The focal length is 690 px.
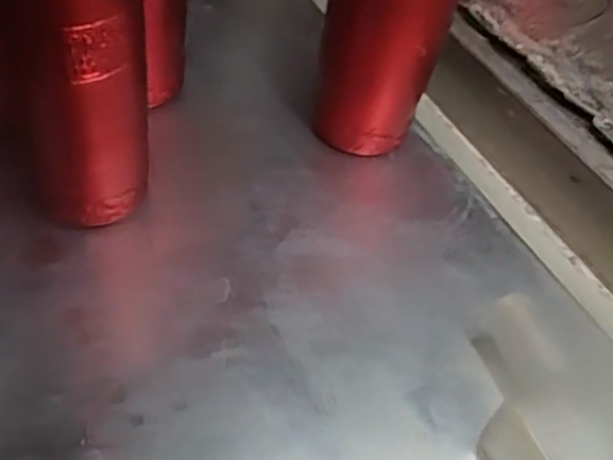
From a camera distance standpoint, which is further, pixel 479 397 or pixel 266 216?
pixel 266 216

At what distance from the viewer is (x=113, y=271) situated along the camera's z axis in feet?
1.37

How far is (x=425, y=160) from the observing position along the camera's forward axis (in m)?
0.52

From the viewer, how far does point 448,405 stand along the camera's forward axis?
15.26 inches

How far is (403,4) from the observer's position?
0.41m

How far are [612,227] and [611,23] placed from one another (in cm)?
25.3

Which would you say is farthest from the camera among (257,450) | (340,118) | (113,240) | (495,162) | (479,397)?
(495,162)

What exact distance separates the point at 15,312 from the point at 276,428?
0.16 m

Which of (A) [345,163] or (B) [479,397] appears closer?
(B) [479,397]

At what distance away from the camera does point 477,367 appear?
40.0 centimetres

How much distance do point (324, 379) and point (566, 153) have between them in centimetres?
24.4

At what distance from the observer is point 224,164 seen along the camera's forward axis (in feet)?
1.64

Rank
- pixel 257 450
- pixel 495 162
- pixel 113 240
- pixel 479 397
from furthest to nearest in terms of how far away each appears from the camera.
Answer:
pixel 495 162
pixel 113 240
pixel 479 397
pixel 257 450

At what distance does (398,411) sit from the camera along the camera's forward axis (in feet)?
1.26

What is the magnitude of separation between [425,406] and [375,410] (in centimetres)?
2.9

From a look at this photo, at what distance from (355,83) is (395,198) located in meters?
0.09

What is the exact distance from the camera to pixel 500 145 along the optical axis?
1.817 ft

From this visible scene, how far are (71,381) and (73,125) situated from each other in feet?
0.45

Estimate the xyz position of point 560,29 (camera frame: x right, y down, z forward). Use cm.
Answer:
(22.5, -17.9, 60.5)

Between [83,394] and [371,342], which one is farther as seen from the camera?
[371,342]

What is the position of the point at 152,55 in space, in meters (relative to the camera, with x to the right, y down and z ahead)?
(-0.113, -0.127, 0.485)

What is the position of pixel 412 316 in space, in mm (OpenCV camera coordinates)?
(62, 50, 420)

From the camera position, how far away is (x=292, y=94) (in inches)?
21.02
